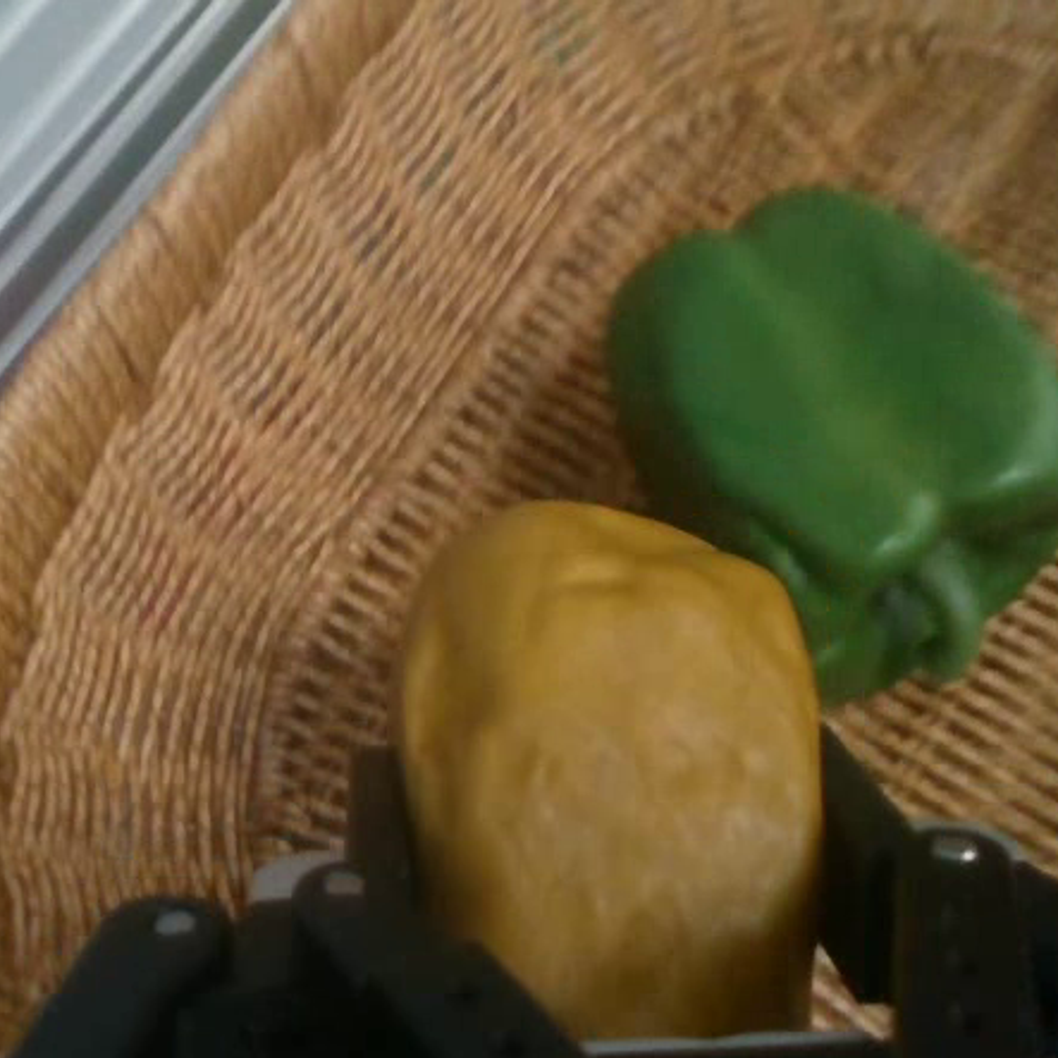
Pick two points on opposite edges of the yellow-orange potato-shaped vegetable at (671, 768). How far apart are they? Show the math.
True size ~ 4.5 cm
Endpoints: (403, 774), (820, 766)
Size in the image = sqrt((820 - 403)**2 + (774 - 766)**2) = 417 px
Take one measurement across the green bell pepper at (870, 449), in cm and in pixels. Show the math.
True size ~ 8.5 cm
Endpoints: (681, 239), (1008, 603)
Size in the image = sqrt((1008 - 681)**2 + (603 - 239)**2) = 489 px
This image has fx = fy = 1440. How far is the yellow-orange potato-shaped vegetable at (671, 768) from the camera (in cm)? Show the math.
Distance from the camera = focal length * true size / size in the image = 1440 * 4.5 / 417 = 15.5 cm
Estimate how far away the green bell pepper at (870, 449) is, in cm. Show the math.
Distance from the camera = focal length * true size / size in the image = 1440 * 8.5 / 489 = 25.0 cm
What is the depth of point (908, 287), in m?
0.24
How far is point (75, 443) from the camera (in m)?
0.28
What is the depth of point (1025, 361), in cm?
23.2
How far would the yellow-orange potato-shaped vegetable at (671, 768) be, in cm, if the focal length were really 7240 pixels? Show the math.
Distance from the camera = focal length * true size / size in the image = 7240 * 4.5 / 417 = 78.1 cm
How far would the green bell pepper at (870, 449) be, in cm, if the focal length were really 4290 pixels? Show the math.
Distance from the camera = focal length * true size / size in the image = 4290 * 8.5 / 489 = 74.6 cm
